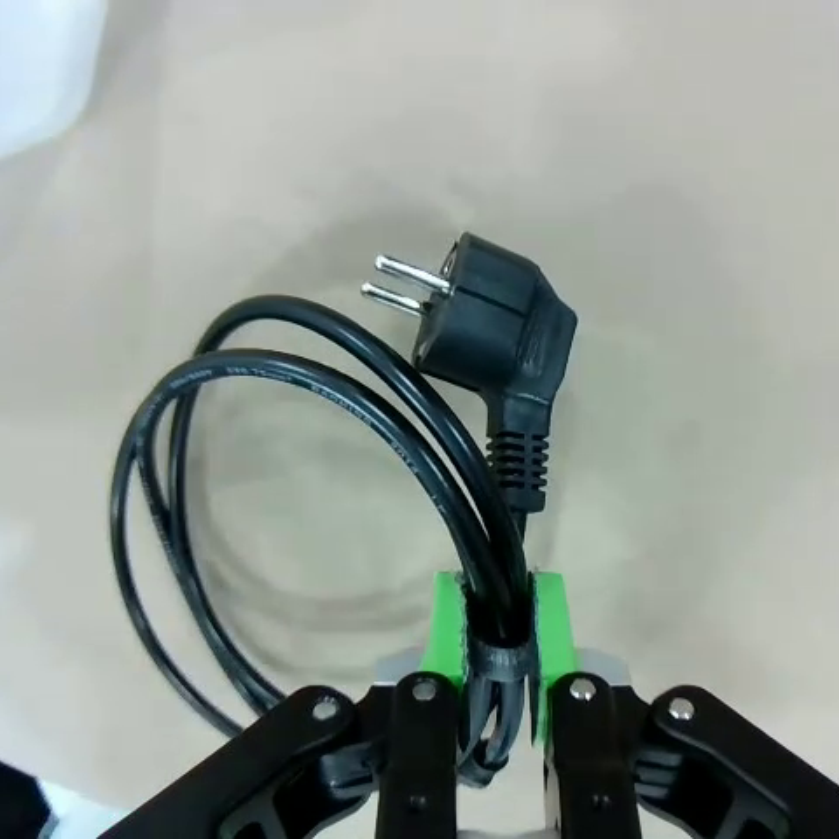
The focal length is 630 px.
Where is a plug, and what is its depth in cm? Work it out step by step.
Position in the image: (495, 332)
Edge pixels: (456, 386), (568, 308)
Span in pixels = sqrt((568 - 456)**2 + (386 - 308)**2) = 136 px
Real span ~ 3.3 cm
Depth = focal length * real span / span in pixels = 630 * 3.3 / 136 = 15.3 cm
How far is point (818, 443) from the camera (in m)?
0.20
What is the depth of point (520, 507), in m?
0.15
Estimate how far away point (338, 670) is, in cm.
24.2
